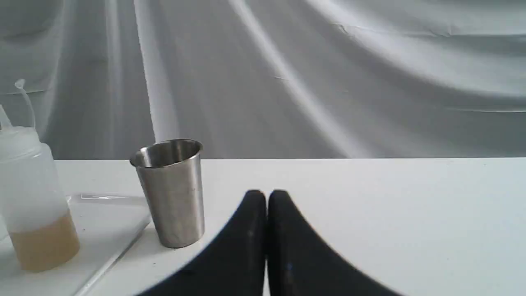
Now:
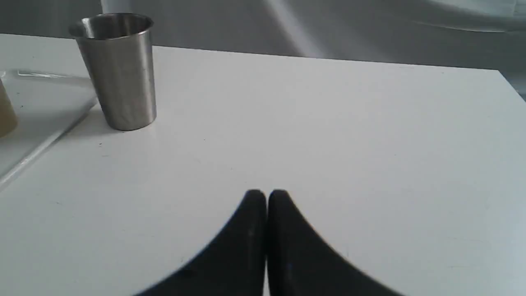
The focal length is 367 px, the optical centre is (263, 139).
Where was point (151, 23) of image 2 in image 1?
[200, 146]
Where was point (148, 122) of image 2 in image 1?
[197, 238]
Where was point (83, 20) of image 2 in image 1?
[141, 150]
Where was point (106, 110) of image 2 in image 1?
[159, 230]
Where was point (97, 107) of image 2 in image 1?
[151, 226]
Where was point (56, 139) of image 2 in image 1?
[114, 262]
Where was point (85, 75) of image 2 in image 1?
[141, 196]
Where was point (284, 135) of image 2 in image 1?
[331, 243]
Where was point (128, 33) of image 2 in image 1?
[180, 157]
